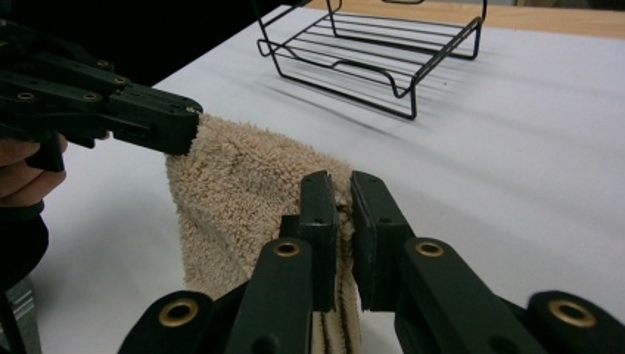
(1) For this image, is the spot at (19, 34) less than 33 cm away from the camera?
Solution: yes
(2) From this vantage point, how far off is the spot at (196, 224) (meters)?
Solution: 0.172 m
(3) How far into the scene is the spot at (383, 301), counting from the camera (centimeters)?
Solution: 7.8 cm
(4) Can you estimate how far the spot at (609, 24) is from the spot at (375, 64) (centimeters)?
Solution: 24.0 cm
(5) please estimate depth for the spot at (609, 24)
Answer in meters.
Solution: 0.332 m
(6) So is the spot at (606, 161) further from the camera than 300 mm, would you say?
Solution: no
